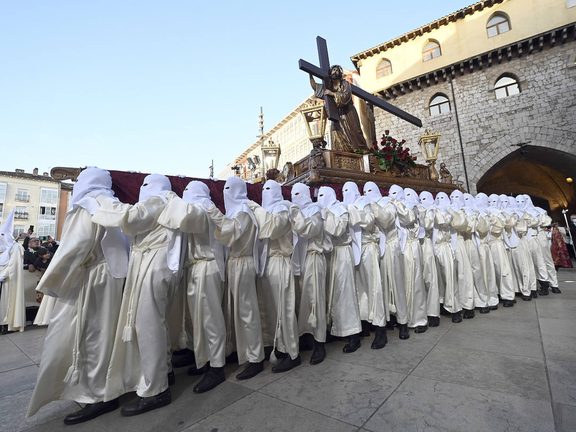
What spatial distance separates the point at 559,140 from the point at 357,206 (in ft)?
53.5

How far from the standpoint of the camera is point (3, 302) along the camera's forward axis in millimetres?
5675

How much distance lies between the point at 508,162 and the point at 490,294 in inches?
594

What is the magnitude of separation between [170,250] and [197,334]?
79 cm

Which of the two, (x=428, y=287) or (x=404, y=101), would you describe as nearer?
(x=428, y=287)

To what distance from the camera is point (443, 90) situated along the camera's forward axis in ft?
54.4

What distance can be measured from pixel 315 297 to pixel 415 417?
4.85 feet

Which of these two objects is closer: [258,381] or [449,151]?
[258,381]

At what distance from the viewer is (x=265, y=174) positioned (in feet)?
22.6

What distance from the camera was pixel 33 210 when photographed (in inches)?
1309

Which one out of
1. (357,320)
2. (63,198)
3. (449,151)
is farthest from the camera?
(63,198)

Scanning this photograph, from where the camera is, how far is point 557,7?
13.9 m

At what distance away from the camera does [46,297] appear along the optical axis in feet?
18.8

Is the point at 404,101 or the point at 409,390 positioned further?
the point at 404,101

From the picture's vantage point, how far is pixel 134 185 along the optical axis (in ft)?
11.9

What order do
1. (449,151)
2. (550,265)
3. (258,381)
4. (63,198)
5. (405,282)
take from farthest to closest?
(63,198)
(449,151)
(550,265)
(405,282)
(258,381)

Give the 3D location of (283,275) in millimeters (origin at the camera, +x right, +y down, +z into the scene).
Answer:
(-36, 626, 3060)

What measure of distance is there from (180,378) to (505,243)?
587cm

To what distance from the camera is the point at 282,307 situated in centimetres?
295

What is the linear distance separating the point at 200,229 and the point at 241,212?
458 millimetres

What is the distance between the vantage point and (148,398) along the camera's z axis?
2.22m

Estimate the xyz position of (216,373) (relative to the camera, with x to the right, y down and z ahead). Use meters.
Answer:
(-0.62, 1.38, 2.56)

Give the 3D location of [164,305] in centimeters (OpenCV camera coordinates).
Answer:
(-103, 75, 248)
